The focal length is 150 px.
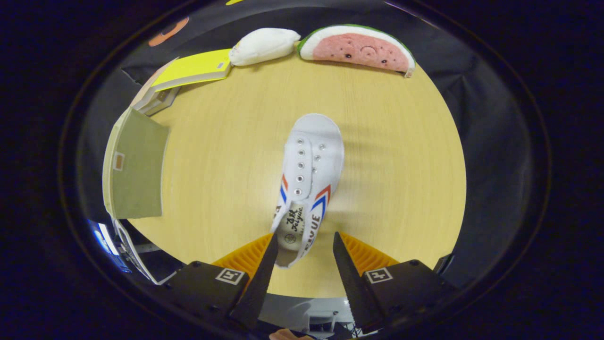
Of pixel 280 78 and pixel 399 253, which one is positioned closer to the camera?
pixel 399 253

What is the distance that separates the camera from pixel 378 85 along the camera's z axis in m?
0.263

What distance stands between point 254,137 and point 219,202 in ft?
0.482

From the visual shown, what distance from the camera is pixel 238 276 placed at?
0.067 meters

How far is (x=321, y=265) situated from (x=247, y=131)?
0.295m

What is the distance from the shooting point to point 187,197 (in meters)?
0.234

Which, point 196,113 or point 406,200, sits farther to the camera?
point 196,113

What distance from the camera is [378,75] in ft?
0.868

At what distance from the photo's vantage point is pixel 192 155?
0.827 ft

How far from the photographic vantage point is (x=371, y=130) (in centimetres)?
24.5

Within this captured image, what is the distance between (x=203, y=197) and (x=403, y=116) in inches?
17.34

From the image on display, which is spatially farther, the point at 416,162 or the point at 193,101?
the point at 193,101

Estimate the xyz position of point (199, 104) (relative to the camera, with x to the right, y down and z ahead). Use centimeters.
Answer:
(-28.3, -21.3, 28.2)

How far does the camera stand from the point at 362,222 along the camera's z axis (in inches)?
8.49

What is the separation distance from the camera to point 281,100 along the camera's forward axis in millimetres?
266

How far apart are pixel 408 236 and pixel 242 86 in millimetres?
510

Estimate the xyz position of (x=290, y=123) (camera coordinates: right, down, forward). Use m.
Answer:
(-0.027, -0.104, 0.254)
